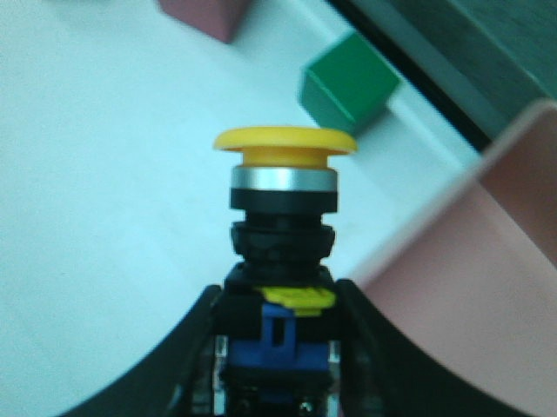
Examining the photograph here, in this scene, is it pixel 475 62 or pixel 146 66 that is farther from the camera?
pixel 146 66

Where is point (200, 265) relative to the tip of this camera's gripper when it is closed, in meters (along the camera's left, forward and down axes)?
(0.057, 0.190, 0.016)

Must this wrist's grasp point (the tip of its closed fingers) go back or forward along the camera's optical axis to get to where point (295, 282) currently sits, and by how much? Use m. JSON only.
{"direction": "back", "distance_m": 0.021}

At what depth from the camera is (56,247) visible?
0.303 metres

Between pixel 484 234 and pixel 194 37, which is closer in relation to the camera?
pixel 484 234

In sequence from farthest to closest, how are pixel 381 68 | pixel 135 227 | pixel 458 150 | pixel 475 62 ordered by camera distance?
pixel 458 150
pixel 135 227
pixel 381 68
pixel 475 62

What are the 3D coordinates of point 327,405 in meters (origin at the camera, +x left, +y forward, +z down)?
(-0.008, 0.063, 0.030)

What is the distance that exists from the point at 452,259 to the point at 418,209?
0.140ft

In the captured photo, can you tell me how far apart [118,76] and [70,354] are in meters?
0.204

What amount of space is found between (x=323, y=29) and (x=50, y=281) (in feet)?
0.915

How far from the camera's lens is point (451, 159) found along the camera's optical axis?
331 millimetres

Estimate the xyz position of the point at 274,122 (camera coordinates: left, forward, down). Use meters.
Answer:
(0.001, 0.332, -0.059)

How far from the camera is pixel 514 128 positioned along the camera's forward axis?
224 mm

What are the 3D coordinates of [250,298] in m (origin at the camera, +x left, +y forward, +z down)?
(0.006, 0.099, 0.023)

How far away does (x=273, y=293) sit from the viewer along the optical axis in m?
0.091

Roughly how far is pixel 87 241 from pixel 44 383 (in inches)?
3.75

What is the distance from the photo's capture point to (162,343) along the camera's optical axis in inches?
3.11

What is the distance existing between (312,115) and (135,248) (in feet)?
0.537

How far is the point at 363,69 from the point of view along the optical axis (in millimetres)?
288

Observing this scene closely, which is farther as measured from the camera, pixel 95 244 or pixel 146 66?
pixel 146 66

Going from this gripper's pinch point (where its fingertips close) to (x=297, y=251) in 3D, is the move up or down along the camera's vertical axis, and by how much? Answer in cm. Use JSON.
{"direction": "up", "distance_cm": 2.0}

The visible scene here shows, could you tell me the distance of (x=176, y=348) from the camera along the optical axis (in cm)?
7.7

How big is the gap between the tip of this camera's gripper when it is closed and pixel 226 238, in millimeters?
199

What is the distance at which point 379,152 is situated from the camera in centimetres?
32.8

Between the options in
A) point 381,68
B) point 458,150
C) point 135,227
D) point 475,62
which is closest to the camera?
point 475,62

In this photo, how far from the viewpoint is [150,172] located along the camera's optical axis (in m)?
0.319

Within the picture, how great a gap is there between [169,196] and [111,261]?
2.37 inches
